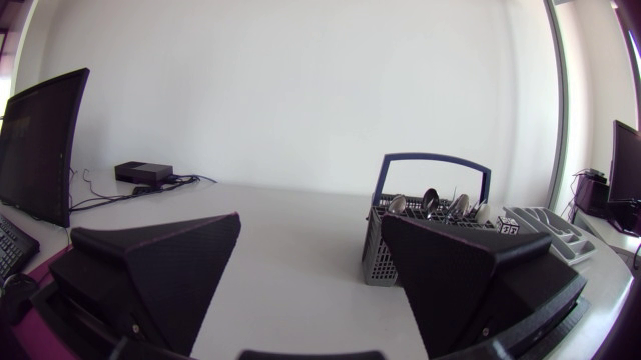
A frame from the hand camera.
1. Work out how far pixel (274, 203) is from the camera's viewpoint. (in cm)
~66.4 centimeters
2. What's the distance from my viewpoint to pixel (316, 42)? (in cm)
~72.2 centimeters
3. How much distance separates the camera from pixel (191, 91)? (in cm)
~75.4 centimeters
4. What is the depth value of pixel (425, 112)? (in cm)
~76.6 centimeters
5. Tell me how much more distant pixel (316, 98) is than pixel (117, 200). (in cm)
~26.7 centimeters
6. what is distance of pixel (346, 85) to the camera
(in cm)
~75.2 centimeters
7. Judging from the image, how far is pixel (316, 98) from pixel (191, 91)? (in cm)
~48.0 centimeters
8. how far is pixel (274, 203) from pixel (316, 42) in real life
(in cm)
~56.5 centimeters
